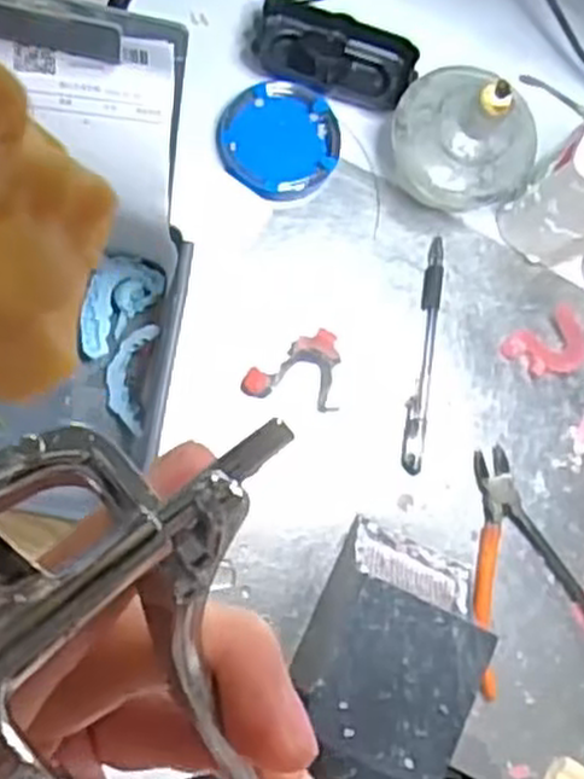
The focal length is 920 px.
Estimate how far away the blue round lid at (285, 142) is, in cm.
61.6
